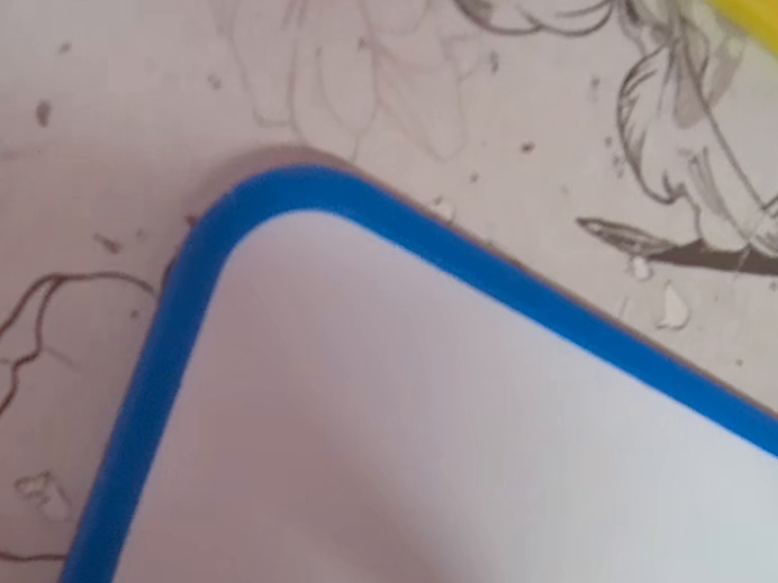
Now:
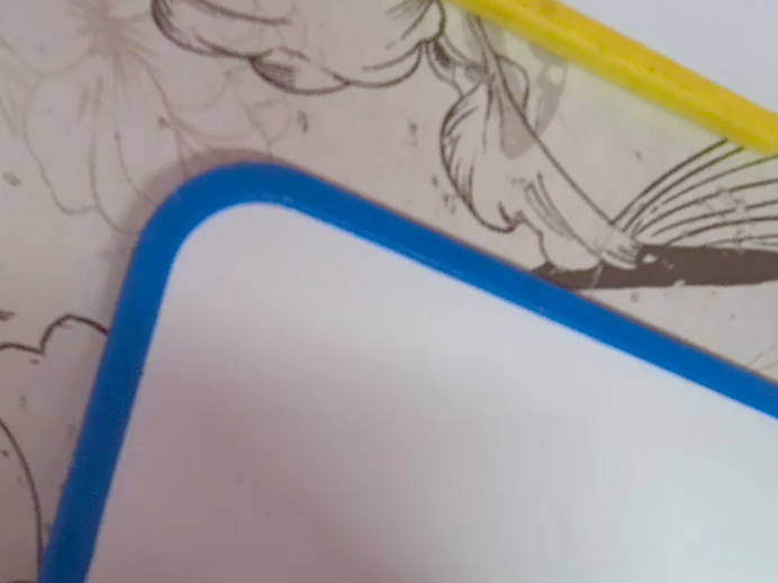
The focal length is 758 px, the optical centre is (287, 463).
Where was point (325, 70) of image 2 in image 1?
[521, 10]
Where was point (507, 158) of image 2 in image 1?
[678, 128]
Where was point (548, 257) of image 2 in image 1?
[701, 234]
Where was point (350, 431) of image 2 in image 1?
[499, 382]
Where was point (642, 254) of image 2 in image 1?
out of view
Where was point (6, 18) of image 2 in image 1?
out of view
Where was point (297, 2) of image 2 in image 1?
out of view
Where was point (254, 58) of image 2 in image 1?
out of view
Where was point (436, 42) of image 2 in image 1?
out of view
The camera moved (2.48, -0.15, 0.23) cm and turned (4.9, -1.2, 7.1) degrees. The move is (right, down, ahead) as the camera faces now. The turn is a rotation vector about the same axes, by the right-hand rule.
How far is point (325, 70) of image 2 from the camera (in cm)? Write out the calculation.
In image 1: (521, 10)
Lens distortion: small, but non-square pixels can throw off triangulation
Depth by eye ~ 11.8 cm
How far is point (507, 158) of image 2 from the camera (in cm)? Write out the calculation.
In image 1: (678, 128)
Lens distortion: small, but non-square pixels can throw off triangulation
Depth by eye ~ 12.7 cm
